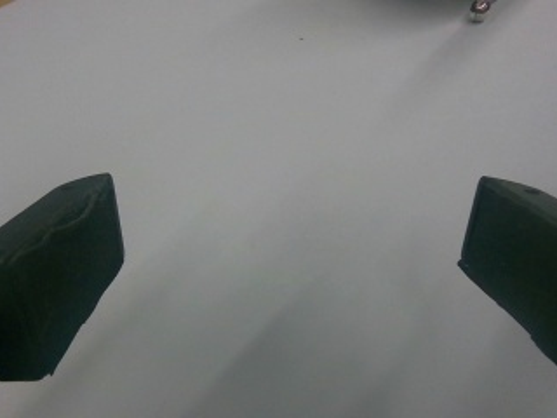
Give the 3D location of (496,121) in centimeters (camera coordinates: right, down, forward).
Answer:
(10.3, -4.2, 18.1)

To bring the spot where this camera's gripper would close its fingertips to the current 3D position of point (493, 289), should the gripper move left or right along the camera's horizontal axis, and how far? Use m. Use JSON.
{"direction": "right", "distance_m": 0.044}

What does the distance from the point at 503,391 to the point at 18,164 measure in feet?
0.76

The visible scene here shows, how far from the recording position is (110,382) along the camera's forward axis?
0.12 meters

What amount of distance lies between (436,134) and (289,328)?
0.11 metres

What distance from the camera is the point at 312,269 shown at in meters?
0.14

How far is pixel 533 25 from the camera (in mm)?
224

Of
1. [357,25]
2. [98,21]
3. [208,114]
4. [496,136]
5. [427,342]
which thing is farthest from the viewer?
[98,21]

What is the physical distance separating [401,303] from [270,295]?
0.150 ft

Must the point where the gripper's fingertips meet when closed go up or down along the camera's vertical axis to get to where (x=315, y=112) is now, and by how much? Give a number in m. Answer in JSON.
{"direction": "up", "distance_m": 0.046}

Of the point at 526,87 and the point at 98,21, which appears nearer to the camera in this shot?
the point at 526,87

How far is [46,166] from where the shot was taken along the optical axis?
0.19m

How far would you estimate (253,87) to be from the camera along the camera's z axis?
0.21m

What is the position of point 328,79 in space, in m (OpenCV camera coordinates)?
(0.028, -0.073, 0.212)

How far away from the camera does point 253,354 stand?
126mm

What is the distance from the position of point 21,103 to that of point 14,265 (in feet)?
0.72

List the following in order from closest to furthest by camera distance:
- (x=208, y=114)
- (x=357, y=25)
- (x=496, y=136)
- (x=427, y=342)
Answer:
(x=427, y=342) → (x=496, y=136) → (x=208, y=114) → (x=357, y=25)

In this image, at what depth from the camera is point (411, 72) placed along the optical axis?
8.21 inches

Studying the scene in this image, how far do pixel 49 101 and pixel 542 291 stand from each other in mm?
257

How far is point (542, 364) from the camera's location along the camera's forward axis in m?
0.12

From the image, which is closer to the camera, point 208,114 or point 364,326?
point 364,326

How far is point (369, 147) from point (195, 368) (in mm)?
120

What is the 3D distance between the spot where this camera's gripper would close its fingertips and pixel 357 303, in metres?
0.05

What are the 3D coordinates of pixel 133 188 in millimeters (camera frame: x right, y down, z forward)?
(-68, -9, 176)

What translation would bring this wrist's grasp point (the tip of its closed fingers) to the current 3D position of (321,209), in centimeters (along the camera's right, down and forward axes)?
(1.6, 0.5, 5.1)

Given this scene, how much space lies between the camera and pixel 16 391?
0.12 m

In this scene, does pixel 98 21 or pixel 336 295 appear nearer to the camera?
pixel 336 295
